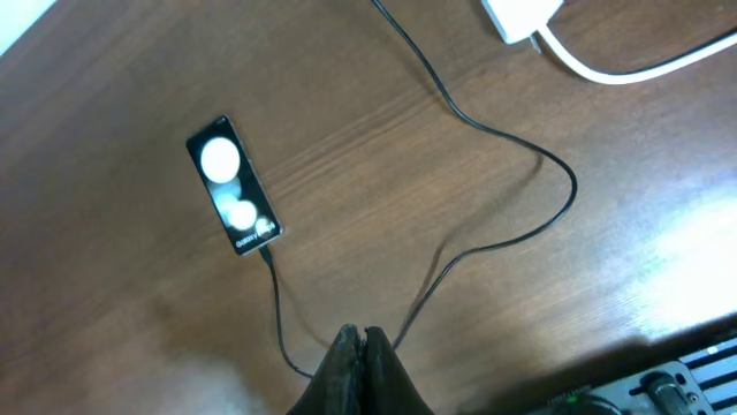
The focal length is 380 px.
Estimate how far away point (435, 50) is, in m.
0.396
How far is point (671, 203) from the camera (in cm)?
34.8
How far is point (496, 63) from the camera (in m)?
0.381
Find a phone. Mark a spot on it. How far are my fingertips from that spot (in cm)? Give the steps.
Where the fingertips would meet: at (364, 344), depth ≈ 9.5 cm
Phone: at (249, 219), depth ≈ 46.0 cm
Ahead = object depth - fingertip depth = 46.0 - 9.5 = 36.5 cm
Right of the fingertips ≈ -14.2 cm
Down from the fingertips ≈ -1.9 cm
Distance = sqrt(ahead^2 + right^2 + down^2) = sqrt(36.5^2 + (-14.2)^2 + (-1.9)^2) = 39.2 cm
